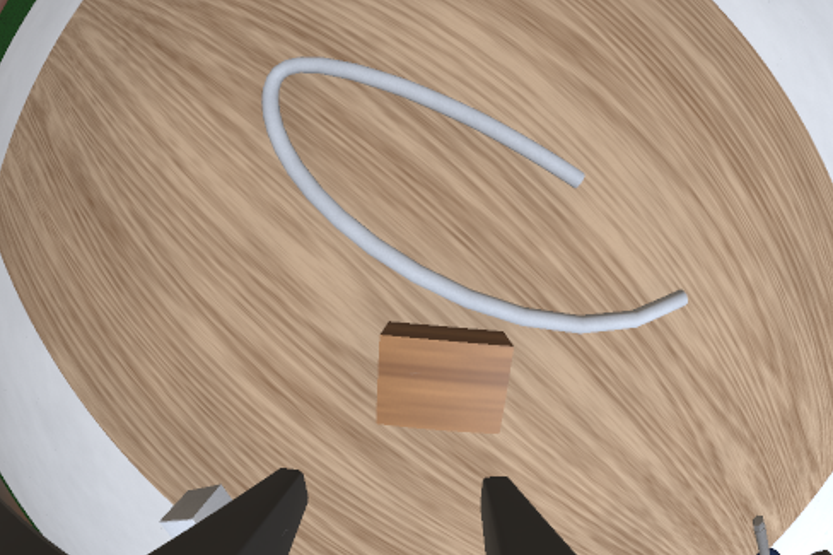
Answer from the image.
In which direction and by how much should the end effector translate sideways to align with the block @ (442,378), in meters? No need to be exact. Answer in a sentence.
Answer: The left/right gap between the gripper fingers and the block @ (442,378) measures 0.01 meters right.
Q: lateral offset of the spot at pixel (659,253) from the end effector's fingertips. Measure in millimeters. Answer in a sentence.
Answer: For the fingers to line up with the spot at pixel (659,253), the hand should shift 93 millimeters right.
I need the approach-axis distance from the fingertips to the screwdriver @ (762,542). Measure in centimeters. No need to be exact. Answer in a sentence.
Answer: The gripper's remaining advance to be level with the screwdriver @ (762,542) is 4 centimeters.
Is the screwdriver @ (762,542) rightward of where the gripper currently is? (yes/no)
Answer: Yes.
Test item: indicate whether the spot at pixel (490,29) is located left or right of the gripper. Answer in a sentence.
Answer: To center on the spot at pixel (490,29), the arm must translate right.
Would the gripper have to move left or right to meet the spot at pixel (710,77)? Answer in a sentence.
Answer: From the hand's current position, the spot at pixel (710,77) is to the right.
